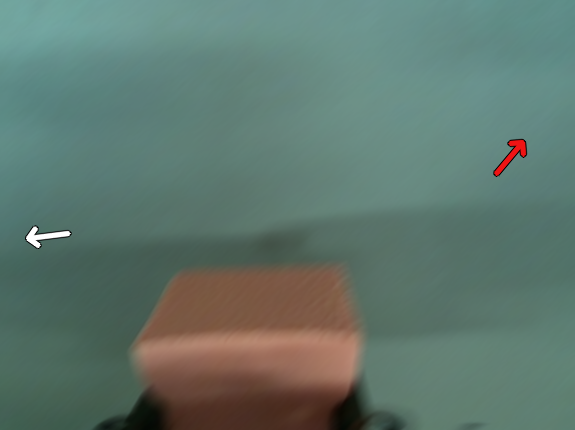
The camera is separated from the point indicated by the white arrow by 0.240 metres.
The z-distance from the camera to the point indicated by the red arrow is 0.206 metres.
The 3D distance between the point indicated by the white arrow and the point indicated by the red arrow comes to 0.230 metres.
